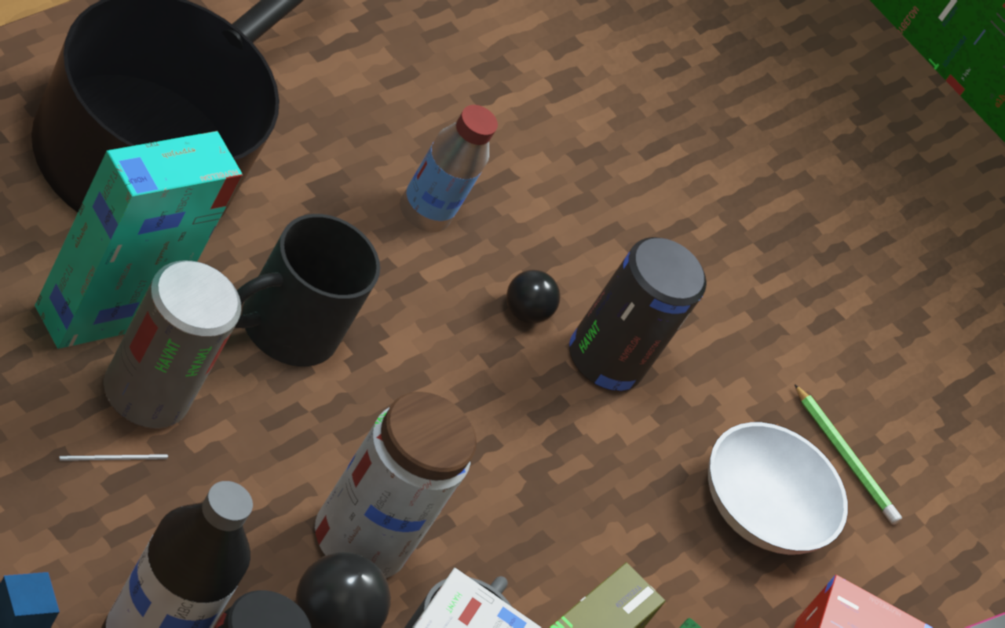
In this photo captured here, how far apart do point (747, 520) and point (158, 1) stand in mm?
609

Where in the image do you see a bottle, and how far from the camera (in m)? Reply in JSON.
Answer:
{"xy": [188, 564], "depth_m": 1.966}

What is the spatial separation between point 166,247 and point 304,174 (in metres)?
0.269

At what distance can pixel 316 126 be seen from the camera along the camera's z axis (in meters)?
2.449

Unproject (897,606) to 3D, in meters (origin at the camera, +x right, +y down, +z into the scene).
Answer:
(0.311, 0.230, 2.383)

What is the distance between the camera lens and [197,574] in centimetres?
196.8

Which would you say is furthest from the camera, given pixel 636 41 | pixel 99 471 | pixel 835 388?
pixel 636 41

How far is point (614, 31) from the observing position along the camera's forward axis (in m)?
2.667

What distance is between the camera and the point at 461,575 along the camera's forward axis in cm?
198.4

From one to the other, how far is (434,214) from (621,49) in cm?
32.8

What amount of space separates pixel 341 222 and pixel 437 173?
0.442 feet

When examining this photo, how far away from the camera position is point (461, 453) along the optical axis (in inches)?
82.88

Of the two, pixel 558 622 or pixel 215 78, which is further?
pixel 215 78

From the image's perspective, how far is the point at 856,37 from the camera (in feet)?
9.176

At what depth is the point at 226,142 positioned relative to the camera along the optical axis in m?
2.391

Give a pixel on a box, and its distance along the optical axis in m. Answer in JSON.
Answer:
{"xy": [134, 232], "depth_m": 2.122}

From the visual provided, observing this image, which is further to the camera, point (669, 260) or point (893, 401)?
point (893, 401)

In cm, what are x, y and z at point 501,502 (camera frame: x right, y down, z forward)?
(-0.1, 14.2, 228.6)

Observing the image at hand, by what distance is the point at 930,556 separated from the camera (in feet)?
7.975
